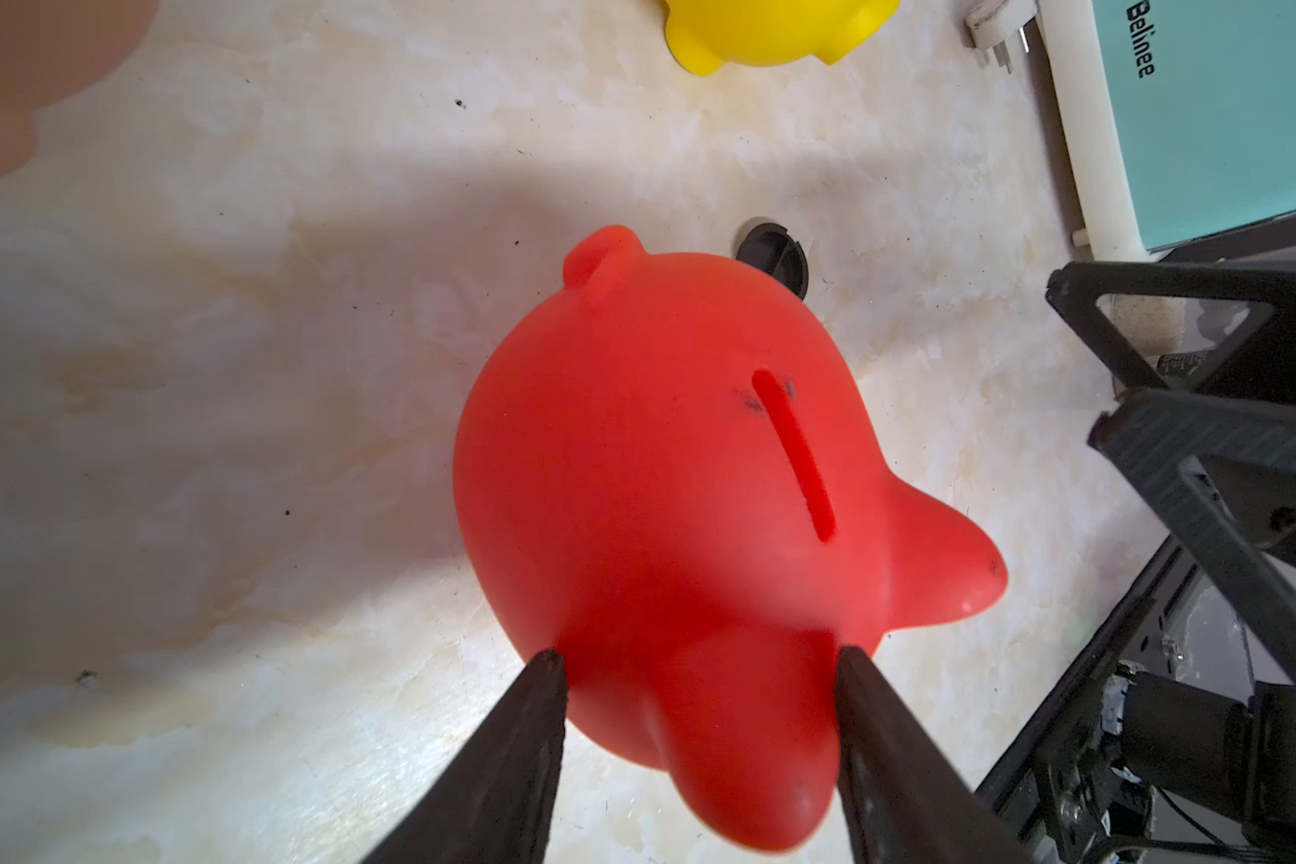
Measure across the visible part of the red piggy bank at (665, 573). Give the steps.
Actual size ≈ 8.7 cm
Endpoints: (569, 695), (840, 356)
Apparent size = √((840 - 569)² + (695 - 356)²) = 434 px
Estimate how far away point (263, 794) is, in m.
0.127
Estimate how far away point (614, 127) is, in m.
0.191
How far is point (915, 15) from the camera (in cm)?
30.2
